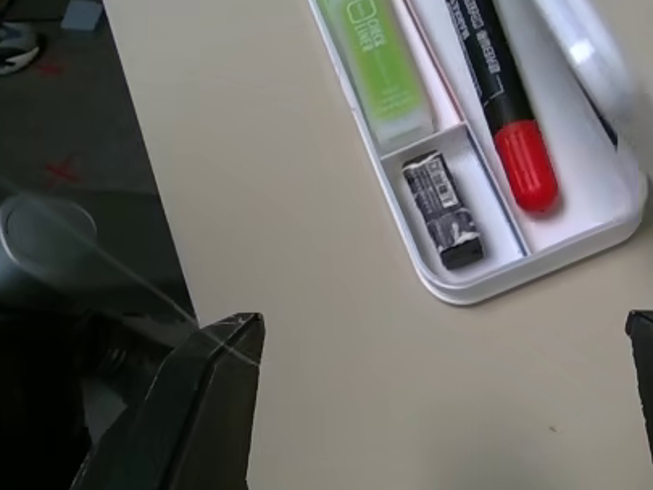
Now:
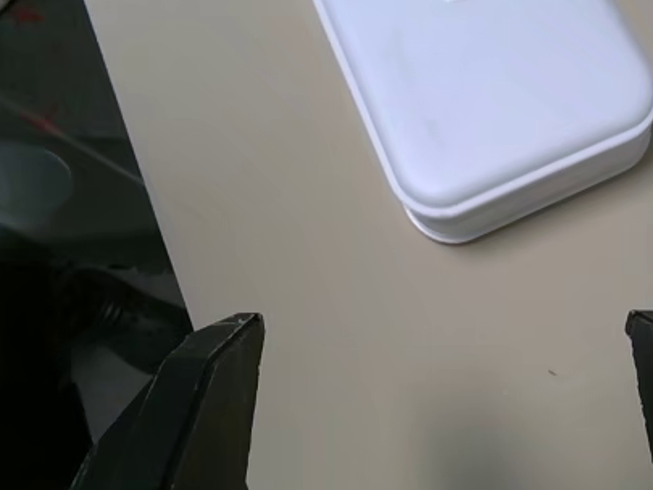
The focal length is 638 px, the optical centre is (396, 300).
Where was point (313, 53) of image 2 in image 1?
[334, 125]
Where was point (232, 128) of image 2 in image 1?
[257, 191]
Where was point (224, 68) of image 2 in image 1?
[251, 136]
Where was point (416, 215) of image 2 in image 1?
[428, 277]
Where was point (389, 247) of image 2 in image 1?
[401, 306]
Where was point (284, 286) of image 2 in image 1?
[302, 340]
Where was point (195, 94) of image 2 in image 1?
[223, 159]
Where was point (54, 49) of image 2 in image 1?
[74, 101]
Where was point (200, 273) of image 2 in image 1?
hidden
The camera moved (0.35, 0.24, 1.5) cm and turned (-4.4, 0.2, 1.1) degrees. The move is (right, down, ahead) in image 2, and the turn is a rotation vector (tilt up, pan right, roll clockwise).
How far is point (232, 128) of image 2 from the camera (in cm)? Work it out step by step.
In image 1: (257, 191)
Lens distortion: small
With the camera's turn undone = (257, 191) rotated by (4.4, -0.2, -1.1) degrees = (250, 142)
Disparity in x = 250 - 232 = 18 px
Pixels from centre = 250 - 396 = -146 px
Depth = (focal length * move right - pixels from centre * move ahead) / disparity = (638 * 0.35 - (-146) * 1.5) / 18 = (223.3 - (-219)) / 18 = 442.3 / 18 = 24.6 cm
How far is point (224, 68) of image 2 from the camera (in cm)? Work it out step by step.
In image 1: (251, 136)
Lens distortion: small
With the camera's turn undone = (251, 136) rotated by (4.4, -0.2, -1.1) degrees = (242, 85)
Disparity in x = 242 - 224 = 18 px
Pixels from centre = 242 - 396 = -154 px
Depth = (focal length * move right - pixels from centre * move ahead) / disparity = (638 * 0.35 - (-154) * 1.5) / 18 = (223.3 - (-231)) / 18 = 454.3 / 18 = 25.2 cm
